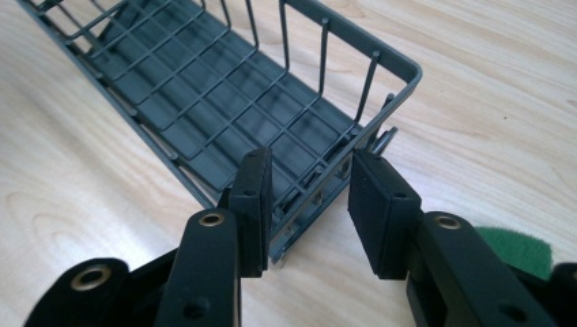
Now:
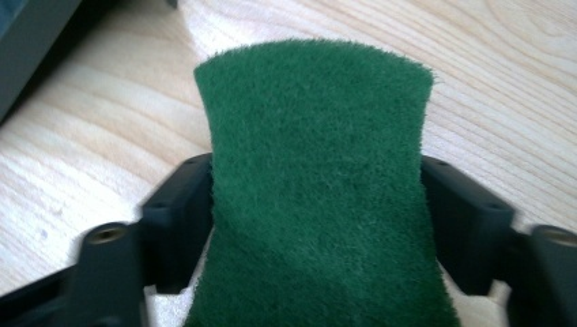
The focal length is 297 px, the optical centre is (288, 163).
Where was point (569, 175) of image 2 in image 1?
out of view
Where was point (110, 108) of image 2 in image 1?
[334, 254]
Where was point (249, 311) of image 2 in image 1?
out of view
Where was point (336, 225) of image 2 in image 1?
out of view
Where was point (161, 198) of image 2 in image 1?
on the gripper
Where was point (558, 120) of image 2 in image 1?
out of view
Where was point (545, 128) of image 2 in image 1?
out of view
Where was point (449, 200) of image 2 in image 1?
on the gripper
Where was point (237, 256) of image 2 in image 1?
out of view
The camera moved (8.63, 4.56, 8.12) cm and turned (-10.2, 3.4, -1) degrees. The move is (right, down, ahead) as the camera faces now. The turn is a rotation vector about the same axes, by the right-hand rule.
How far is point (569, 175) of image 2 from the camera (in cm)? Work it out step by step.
Same point in image 1: out of view, so can't triangulate
Depth ≈ 11.5 cm
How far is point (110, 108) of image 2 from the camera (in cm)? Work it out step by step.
Same point in image 1: (334, 254)
Lens distortion: small
With the camera's turn undone = (334, 254) rotated by (10.2, -3.4, 1) degrees = (314, 199)
Parallax in x = 314 - 110 = 204 px
Pixels from centre = 314 - 288 = 26 px
Depth = (focal length * move right - pixels from centre * move ahead) / parallax = (297 * 8.63 - 26 * 8.12) / 204 = (2563.11 - 211.12) / 204 = 2351.99 / 204 = 11.5 cm
